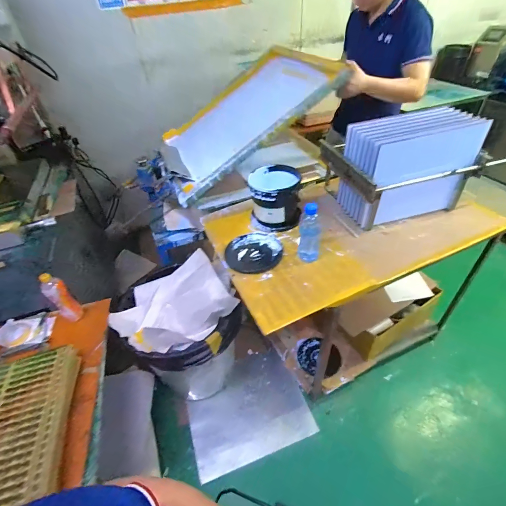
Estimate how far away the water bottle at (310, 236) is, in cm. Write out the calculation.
Endpoints: (312, 202), (307, 262)
Real size: about 19.5 cm
Size in the image = sqrt((312 - 307)^2 + (262 - 202)^2) = 60 px
Focal length: about 290 px
Depth = focal length * real size / size in the image = 290 * 19.5 / 60 = 94.2 cm
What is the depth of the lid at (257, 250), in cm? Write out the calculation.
Endpoints: (224, 252), (283, 252)
Real size: about 21.9 cm
Size in the image = 283 - 224 = 59 px
Depth = focal length * real size / size in the image = 290 * 21.9 / 59 = 107.6 cm
